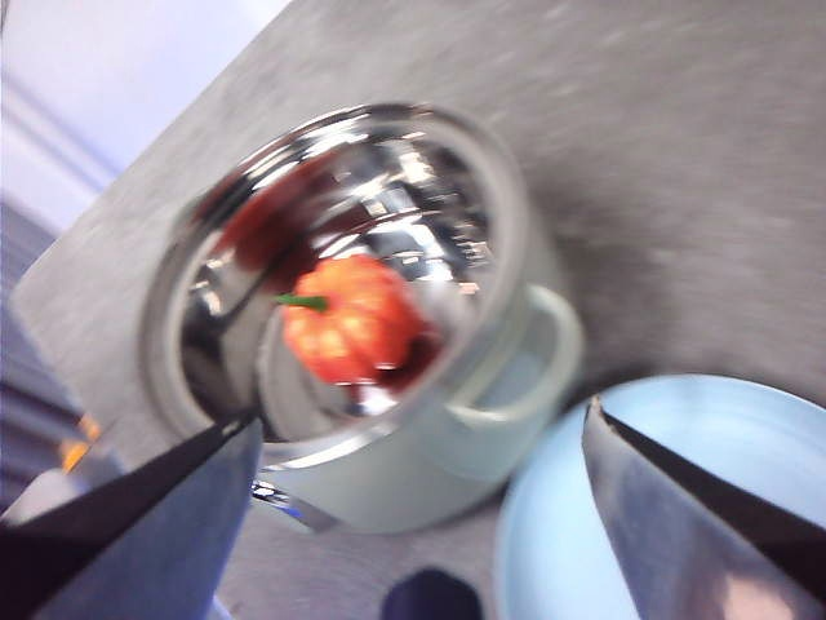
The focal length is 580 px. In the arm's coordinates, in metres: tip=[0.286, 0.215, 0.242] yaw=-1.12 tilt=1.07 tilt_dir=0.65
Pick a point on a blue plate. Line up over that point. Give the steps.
Blue plate: pixel (568, 530)
Spot straight below the gripper: (569, 612)
Gap right in the picture ≈ 0.006 m
Gap up in the picture ≈ 0.040 m
Picture right, in the arm's axes = (cos(yaw), sin(yaw)) = (cos(-1.12), sin(-1.12)) = (0.436, -0.900)
Picture up, in the arm's axes = (-sin(yaw), cos(yaw)) = (0.900, 0.436)
Move = gap right * picture right + gap up * picture up = 0.006 * (0.436, -0.900) + 0.040 * (0.900, 0.436) = (0.039, 0.012) m
New position = tip + move = (0.286, 0.215) + (0.039, 0.012) = (0.325, 0.227) m
Length of the move = sqrt(0.039^2 + 0.012^2) = 0.041 m
Lined up before the move (within 0.02 m)? 0.041 >= 0.02, so no
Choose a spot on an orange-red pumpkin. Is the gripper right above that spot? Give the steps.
Orange-red pumpkin: pixel (349, 319)
Spot straight below the gripper: (569, 612)
Gap right in the picture ≈ -0.089 m
Gap up in the picture ≈ 0.139 m
Picture right, in the arm's axes = (cos(yaw), sin(yaw)) = (cos(-1.12), sin(-1.12)) = (0.436, -0.900)
Picture up, in the arm's axes = (-sin(yaw), cos(yaw)) = (0.900, 0.436)
Move = gap right * picture right + gap up * picture up = -0.089 * (0.436, -0.900) + 0.139 * (0.900, 0.436) = (0.086, 0.141) m
New position = tip + move = (0.286, 0.215) + (0.086, 0.141) = (0.372, 0.356) m
Length of the move = sqrt(0.086^2 + 0.141^2) = 0.165 m
Lined up (within 0.02 m)? 0.165 >= 0.02, so no
